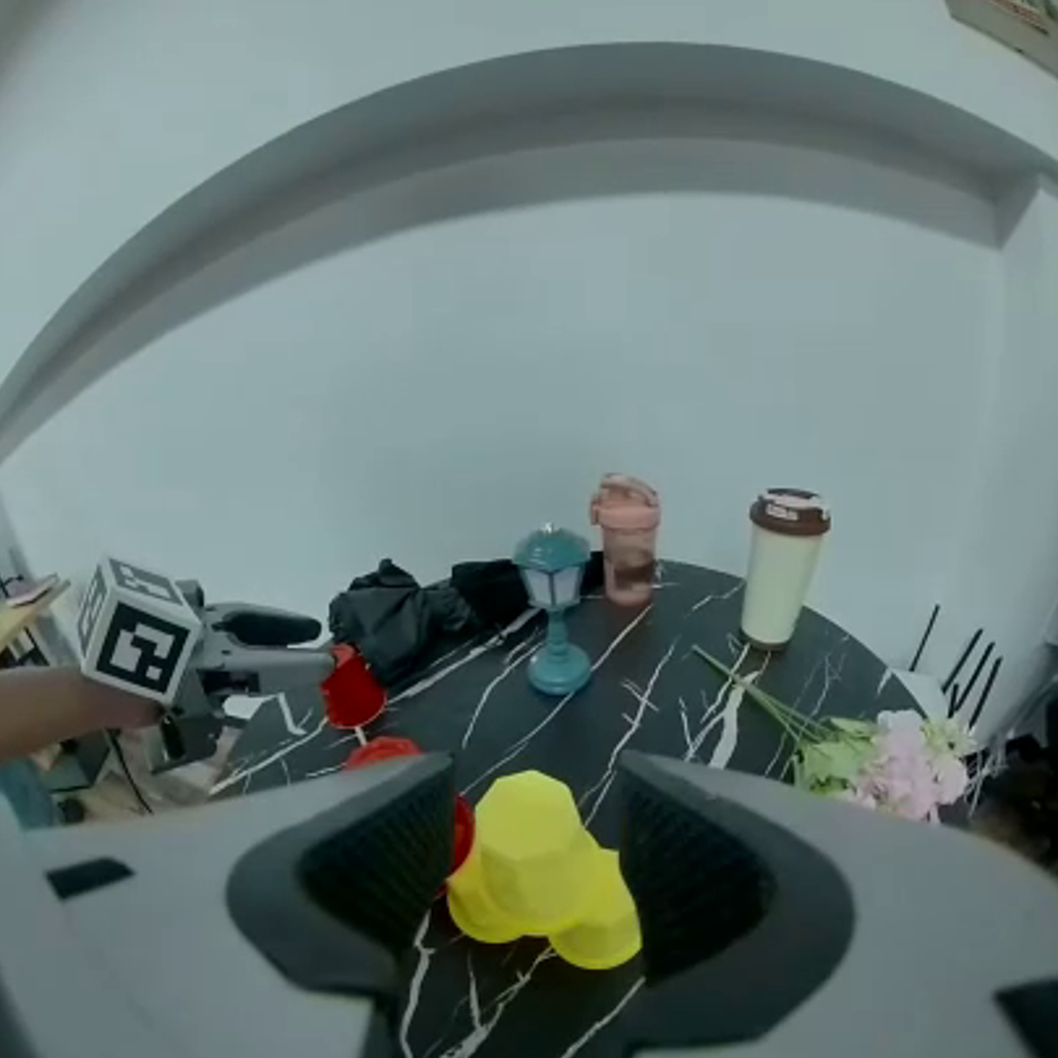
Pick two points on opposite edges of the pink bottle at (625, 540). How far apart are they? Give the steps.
Physical span: about 18.9 cm
Edges: (625, 476), (625, 604)
Span in the image = 604 - 476 = 128 px
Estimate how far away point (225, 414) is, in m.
0.711
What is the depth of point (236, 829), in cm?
4.5
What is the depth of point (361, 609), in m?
0.495
